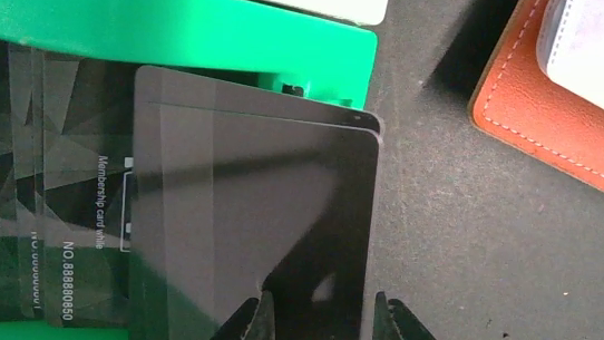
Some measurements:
Which side of the black VIP card at pixel x=87, y=93 is its far side from the gripper, right or left, as the camera sees it? Answer in JSON. -> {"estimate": "left"}
If the black VIP card at pixel x=87, y=93 were slid left in the camera's view with the gripper held still, would the two get closer? Answer in JSON. -> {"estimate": "no"}
Suppose the planner mirrors the frame horizontally. Which side, left or right, holds the card holder at pixel x=517, y=105? Answer in JSON. -> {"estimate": "left"}
If you pull the card holder at pixel x=517, y=105 toward the centre of the photo, on which side of it are you, right or left? Answer in JSON. -> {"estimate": "left"}
